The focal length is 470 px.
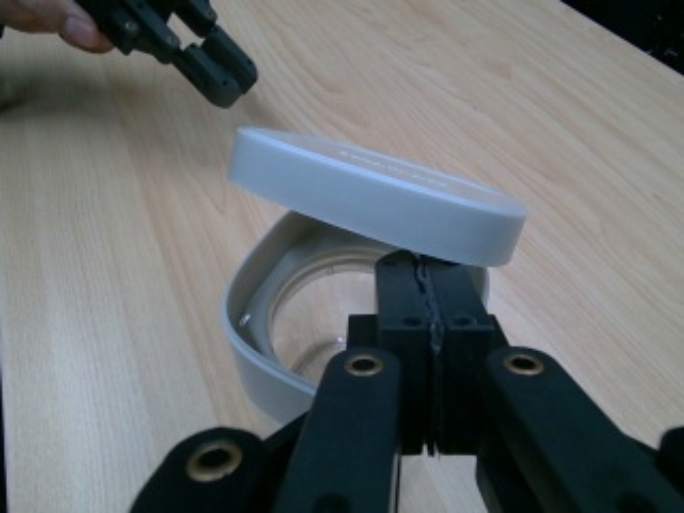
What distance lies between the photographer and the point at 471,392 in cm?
7.6

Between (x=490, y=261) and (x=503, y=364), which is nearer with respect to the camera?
(x=503, y=364)

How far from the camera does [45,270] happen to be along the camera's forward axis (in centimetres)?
27.4

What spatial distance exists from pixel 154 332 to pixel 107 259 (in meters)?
0.06

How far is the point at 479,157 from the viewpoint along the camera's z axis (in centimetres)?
35.0

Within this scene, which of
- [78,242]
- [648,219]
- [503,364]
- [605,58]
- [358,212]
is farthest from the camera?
[605,58]

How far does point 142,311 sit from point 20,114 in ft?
0.71

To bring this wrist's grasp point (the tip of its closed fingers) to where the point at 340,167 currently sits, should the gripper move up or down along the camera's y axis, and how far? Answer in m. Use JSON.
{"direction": "up", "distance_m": 0.024}

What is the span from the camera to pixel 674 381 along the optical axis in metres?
0.23

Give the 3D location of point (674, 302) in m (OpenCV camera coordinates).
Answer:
(0.202, 0.028, 0.267)

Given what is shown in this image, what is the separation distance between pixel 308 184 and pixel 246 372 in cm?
5.2

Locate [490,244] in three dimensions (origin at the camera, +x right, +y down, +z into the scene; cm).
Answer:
(3.1, -0.2, 9.3)

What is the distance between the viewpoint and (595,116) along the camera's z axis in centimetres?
39.1

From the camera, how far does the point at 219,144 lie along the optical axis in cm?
35.1

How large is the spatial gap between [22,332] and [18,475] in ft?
0.24

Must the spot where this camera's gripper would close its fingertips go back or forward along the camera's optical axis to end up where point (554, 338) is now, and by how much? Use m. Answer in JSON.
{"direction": "forward", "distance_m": 0.138}

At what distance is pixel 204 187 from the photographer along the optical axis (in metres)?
0.32

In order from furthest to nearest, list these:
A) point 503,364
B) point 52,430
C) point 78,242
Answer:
point 78,242 > point 52,430 > point 503,364

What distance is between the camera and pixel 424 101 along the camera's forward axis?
15.63 inches

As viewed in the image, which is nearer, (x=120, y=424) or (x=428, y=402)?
(x=428, y=402)

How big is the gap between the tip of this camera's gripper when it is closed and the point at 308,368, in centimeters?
13.7

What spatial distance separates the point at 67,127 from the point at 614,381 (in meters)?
0.40

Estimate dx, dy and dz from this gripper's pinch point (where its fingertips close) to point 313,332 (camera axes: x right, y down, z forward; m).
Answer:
(-0.032, 0.034, 0.139)

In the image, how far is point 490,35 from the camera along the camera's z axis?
0.48m

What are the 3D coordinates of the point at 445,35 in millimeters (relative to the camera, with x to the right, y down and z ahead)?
(109, -232, 477)

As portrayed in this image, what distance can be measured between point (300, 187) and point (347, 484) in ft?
0.20

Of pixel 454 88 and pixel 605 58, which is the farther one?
pixel 605 58
